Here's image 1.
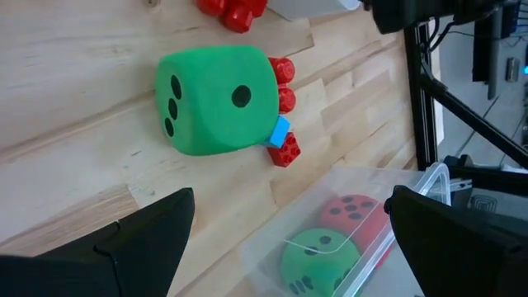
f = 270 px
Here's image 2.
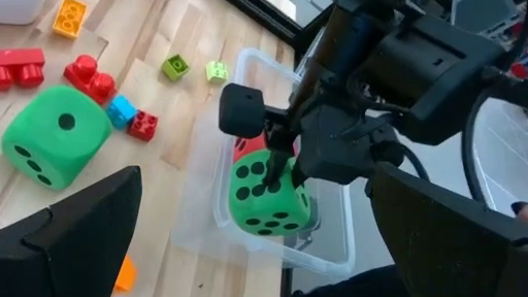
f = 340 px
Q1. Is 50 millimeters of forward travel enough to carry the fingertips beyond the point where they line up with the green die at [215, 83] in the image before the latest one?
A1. no

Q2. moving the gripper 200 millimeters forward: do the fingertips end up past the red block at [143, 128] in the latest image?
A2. no

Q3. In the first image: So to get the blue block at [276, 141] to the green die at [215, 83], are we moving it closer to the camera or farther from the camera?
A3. closer

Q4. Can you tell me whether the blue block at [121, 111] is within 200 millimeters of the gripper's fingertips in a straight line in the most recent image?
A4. no

